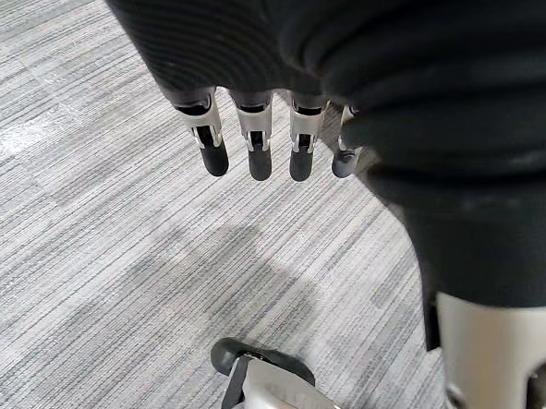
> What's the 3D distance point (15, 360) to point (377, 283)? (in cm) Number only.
64.0
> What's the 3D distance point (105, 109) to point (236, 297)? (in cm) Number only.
46.9
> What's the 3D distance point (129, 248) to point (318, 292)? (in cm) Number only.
36.4
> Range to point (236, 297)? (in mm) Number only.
519
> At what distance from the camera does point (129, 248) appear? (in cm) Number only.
52.3
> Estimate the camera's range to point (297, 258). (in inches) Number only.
21.9
